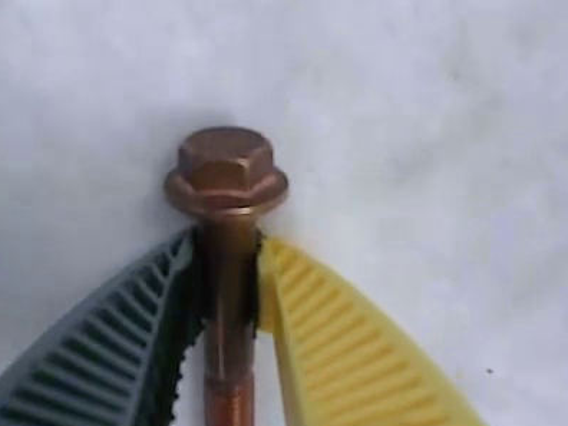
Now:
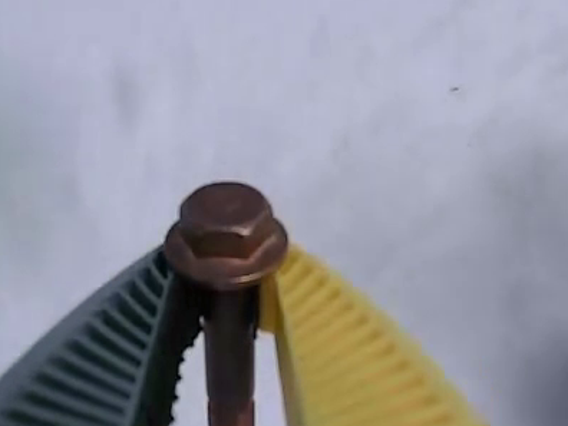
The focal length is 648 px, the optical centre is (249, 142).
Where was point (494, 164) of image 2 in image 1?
out of view
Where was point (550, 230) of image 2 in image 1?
out of view
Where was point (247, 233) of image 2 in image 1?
moved
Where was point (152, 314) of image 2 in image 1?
on the gripper
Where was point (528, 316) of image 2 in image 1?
out of view
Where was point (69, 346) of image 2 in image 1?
on the gripper
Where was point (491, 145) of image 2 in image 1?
out of view
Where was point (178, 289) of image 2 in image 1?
on the gripper
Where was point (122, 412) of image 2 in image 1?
on the gripper
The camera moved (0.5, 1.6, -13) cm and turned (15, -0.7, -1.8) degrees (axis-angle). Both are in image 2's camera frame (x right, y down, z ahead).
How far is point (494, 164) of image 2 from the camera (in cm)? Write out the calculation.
In image 1: out of view, so can't triangulate
Estimated depth ≈ 22.9 cm
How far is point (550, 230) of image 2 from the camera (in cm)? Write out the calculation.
In image 1: out of view, so can't triangulate
Estimated depth ≈ 23.0 cm
